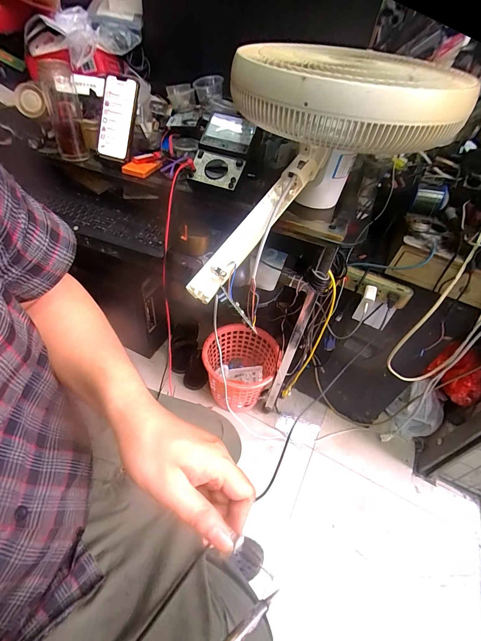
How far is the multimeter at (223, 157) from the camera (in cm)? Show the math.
Opposite edges: (233, 113), (211, 186)
Real size ≈ 15.3 cm
Size in the image = √((233 − 211)² + (186 − 113)²) = 76 px
Focal length ≈ 310 px
Depth = focal length × real size ÷ size in the image = 310 × 15.3 ÷ 76 = 62.4 cm
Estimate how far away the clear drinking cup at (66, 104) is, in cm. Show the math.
Opposite edges: (50, 59), (77, 162)
Real size ≈ 22.9 cm
Size in the image = √((77 − 50)² + (162 − 59)²) = 106 px
Depth = focal length × real size ÷ size in the image = 310 × 22.9 ÷ 106 = 67.0 cm
